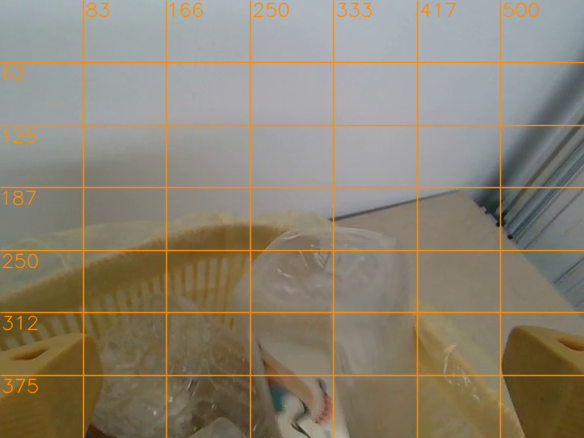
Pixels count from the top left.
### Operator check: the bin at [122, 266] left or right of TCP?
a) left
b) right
a

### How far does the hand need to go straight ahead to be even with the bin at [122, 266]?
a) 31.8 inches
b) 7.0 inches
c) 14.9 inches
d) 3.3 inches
d

